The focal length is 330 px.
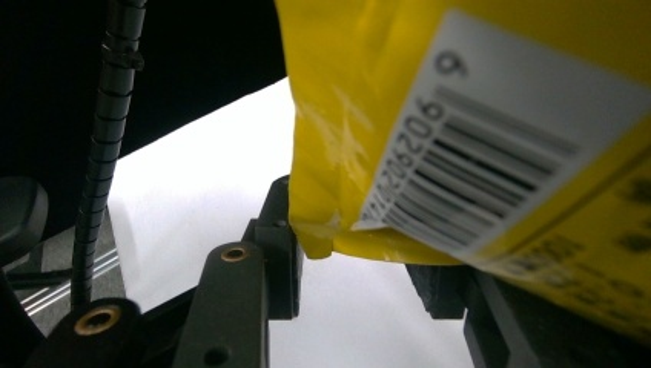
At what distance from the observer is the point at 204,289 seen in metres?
0.06

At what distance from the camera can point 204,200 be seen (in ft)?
0.97

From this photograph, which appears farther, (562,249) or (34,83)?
(34,83)

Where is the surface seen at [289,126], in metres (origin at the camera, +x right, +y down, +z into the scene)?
(-0.036, -0.059, 0.343)

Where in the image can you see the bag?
[461, 115]

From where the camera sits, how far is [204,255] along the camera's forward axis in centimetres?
25.6

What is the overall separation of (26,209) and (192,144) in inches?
6.11

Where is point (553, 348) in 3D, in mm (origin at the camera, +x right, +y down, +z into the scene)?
(35, 26, 51)

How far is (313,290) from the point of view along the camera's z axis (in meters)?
0.22

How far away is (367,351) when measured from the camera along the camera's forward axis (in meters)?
0.19

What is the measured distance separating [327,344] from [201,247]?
12.6 centimetres

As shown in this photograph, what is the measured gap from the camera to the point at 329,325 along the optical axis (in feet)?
0.66

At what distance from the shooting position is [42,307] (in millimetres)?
1037

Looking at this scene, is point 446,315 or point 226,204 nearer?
point 446,315

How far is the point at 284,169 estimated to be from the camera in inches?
11.90

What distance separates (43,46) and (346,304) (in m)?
0.88

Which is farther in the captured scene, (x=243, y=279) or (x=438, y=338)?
(x=438, y=338)

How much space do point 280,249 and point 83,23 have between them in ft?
2.96
